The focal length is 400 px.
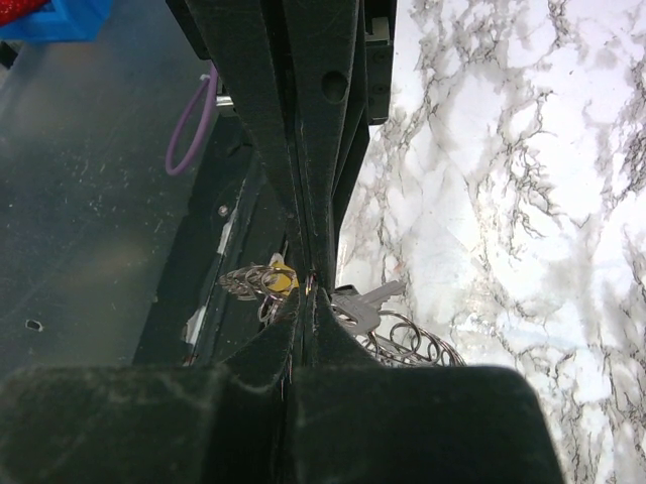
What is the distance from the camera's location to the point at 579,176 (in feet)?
1.257

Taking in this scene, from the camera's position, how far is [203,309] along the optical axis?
0.404m

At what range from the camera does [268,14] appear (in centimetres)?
10.9

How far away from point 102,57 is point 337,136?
604 mm

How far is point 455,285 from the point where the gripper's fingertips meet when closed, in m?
0.254

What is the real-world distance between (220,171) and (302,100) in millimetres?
358

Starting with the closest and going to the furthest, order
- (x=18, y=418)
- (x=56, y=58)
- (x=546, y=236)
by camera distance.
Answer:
(x=18, y=418) < (x=546, y=236) < (x=56, y=58)

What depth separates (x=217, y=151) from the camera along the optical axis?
1.551 feet

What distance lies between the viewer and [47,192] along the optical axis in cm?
50.1

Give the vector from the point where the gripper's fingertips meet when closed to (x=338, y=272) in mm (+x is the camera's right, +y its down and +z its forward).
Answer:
(19, 9, 244)

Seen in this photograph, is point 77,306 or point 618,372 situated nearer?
point 618,372

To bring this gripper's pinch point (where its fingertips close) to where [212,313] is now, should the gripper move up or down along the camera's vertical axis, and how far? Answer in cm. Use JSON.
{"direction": "down", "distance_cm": 5.0}

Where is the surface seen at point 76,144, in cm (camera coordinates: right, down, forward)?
(-33.2, -13.3, 52.2)

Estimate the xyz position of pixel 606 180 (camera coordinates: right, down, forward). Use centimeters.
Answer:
(27.0, -6.1, 37.7)

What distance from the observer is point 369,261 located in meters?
0.392

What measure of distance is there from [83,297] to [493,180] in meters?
0.456

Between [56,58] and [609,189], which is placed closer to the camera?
[609,189]

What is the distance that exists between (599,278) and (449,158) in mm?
178

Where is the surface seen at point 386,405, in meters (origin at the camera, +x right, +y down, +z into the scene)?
(0.005, 0.013, 0.032)

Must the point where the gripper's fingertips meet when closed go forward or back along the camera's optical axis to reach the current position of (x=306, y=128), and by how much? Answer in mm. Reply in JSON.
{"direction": "back", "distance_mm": 20}

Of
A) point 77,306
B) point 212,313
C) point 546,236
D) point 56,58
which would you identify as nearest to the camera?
point 546,236

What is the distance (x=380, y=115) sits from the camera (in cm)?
17.8

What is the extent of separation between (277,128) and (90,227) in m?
0.431

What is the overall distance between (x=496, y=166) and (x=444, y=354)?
0.198 meters

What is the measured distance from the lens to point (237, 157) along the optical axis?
1.521ft

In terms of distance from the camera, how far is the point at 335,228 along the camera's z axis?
171mm

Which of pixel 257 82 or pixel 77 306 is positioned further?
pixel 77 306
